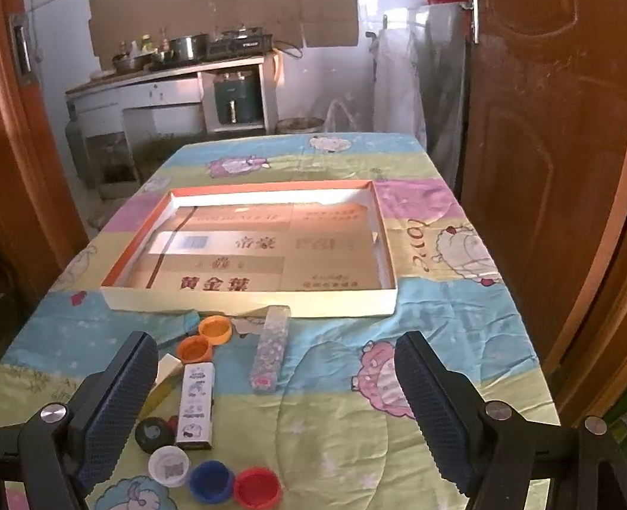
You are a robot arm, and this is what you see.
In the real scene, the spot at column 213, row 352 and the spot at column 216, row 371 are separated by 2 centimeters, point to point.
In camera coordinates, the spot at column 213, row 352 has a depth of 31 centimeters.
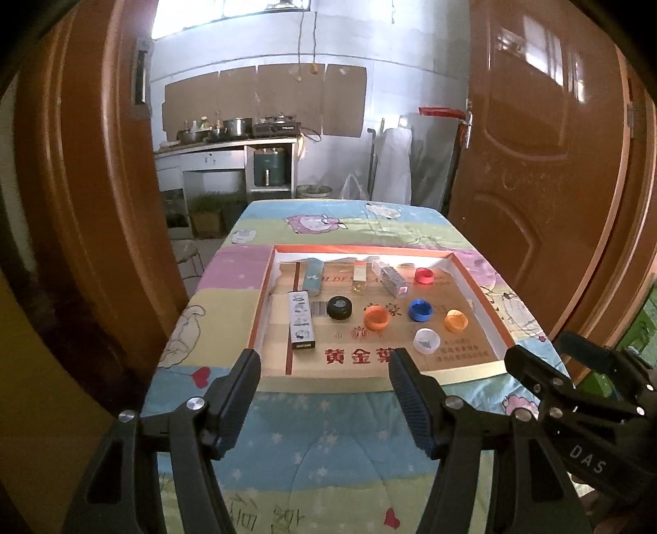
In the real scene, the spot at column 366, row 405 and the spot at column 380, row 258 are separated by 24 centimeters, point to point.
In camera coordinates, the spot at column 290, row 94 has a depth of 160 centimeters.
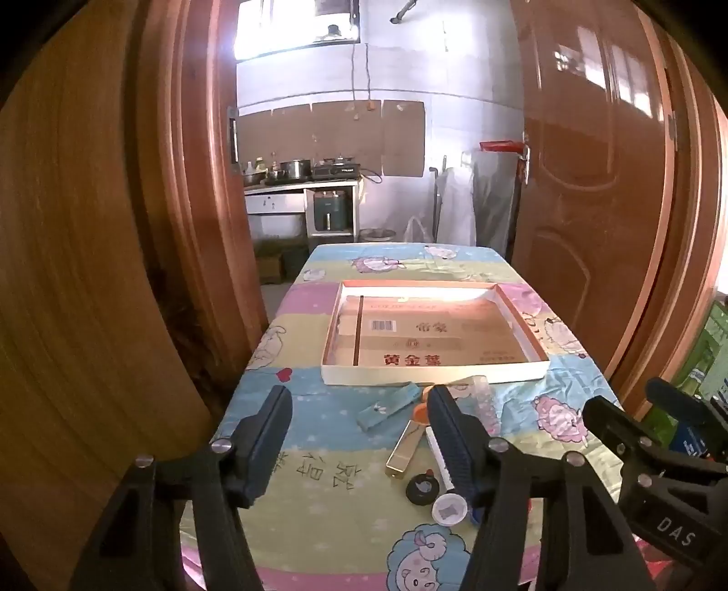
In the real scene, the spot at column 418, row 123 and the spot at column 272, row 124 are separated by 118 centimeters, point to point.
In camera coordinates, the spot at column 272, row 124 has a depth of 181 centimeters.
